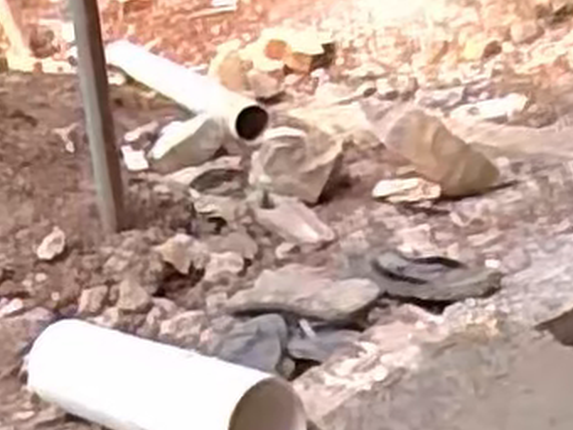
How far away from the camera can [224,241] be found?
1.83 m

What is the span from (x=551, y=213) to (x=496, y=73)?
35.85 inches

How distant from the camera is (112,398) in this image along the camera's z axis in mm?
1236

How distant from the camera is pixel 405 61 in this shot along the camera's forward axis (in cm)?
286.1

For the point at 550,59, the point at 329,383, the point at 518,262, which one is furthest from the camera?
the point at 550,59

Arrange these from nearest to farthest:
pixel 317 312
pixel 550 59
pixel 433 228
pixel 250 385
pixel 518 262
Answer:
pixel 250 385
pixel 317 312
pixel 518 262
pixel 433 228
pixel 550 59

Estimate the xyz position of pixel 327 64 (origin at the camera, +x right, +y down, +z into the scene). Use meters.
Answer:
(0.108, -0.396, 2.926)

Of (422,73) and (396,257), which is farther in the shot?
(422,73)

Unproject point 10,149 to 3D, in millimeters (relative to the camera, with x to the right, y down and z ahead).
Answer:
(-487, -116, 1933)

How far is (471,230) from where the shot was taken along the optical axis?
1.83 meters

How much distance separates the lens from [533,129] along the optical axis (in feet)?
7.87

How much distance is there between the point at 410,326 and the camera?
138.7cm

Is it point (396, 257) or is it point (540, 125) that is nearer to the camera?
point (396, 257)

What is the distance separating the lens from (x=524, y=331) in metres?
1.42

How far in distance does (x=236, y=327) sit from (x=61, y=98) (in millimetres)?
1071

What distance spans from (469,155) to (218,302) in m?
0.70

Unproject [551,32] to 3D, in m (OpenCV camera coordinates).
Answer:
(0.668, -0.460, 2.834)

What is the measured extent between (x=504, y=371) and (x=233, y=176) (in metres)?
0.81

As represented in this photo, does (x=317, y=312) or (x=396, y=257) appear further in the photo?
(x=396, y=257)

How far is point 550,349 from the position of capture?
1.40 meters

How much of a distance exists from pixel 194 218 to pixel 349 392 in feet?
2.26

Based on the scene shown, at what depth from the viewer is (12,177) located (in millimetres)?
1887

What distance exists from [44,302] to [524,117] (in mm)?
1276
